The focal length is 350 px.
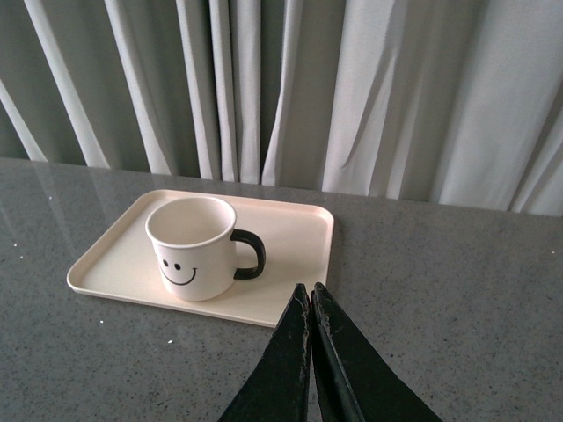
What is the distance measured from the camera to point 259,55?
0.476 m

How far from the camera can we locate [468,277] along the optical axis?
0.429m

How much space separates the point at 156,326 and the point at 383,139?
0.385m

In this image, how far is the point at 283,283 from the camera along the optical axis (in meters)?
0.418

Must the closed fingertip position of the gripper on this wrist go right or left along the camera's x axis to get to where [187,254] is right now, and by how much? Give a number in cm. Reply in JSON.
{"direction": "left", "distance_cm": 9.9}

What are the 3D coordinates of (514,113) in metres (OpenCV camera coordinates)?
(0.299, -0.130, 0.446)

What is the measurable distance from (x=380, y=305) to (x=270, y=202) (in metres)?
0.231

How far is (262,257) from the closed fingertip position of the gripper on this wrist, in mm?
282

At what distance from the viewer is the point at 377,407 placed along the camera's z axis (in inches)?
2.29

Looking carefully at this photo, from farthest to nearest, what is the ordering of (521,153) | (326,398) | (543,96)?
(521,153), (543,96), (326,398)

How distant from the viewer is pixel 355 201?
1.875 feet

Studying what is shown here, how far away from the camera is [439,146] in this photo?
1.752 feet

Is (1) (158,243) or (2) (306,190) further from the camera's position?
(2) (306,190)

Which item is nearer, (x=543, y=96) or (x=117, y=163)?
(x=543, y=96)

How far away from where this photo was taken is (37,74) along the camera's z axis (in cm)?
61.1

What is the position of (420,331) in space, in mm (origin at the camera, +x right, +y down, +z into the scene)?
(146, 121, 364)

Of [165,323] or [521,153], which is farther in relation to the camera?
[521,153]

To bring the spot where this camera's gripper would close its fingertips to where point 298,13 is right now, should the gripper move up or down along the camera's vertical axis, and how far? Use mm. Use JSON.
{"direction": "up", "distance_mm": 272}

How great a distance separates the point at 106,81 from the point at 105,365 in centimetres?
47.1

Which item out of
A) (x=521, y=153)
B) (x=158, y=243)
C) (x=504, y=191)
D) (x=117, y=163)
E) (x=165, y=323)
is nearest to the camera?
(x=158, y=243)

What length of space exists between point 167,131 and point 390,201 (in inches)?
15.62

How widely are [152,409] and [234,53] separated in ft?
1.443

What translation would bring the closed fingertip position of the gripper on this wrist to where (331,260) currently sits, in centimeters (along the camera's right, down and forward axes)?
(5.6, 3.7, 35.4)

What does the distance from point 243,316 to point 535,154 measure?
1.467ft

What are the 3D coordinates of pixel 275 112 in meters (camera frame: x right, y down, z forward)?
(-0.009, -0.156, 0.534)

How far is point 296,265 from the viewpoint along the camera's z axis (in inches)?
17.47

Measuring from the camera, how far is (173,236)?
415mm
